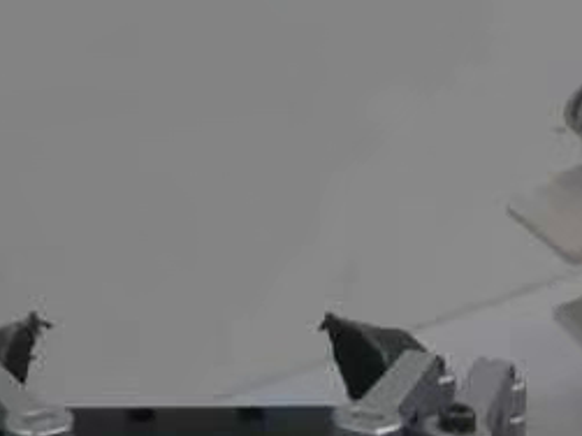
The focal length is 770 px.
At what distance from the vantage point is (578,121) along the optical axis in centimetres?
41.0

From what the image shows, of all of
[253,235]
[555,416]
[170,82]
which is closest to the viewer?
[555,416]

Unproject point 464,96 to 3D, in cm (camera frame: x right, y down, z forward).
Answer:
(14.8, -10.8, 70.0)

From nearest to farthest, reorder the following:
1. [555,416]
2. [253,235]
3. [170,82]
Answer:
[555,416] → [170,82] → [253,235]

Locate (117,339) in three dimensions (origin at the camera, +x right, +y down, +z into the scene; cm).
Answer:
(-16.5, 11.5, 71.6)

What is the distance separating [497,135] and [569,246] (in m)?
0.380

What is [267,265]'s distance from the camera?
0.718 m

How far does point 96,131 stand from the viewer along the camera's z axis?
0.654 metres

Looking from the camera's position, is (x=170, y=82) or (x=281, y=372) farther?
(x=281, y=372)

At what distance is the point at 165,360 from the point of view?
2.394ft

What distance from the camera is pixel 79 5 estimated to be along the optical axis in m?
0.621

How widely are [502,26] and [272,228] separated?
263mm

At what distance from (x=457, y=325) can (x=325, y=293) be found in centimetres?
11.8

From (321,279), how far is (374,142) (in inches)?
5.32

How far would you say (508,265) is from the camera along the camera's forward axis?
29.65 inches

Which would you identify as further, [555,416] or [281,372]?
[281,372]

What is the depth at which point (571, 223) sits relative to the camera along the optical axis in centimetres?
36.4

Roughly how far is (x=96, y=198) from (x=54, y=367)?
0.569 feet

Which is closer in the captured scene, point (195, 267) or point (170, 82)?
point (170, 82)

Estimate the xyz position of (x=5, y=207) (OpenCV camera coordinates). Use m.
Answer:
(-0.258, -0.008, 0.660)

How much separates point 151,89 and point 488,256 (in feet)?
1.127

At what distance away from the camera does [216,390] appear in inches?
29.39

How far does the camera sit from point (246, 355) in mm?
742
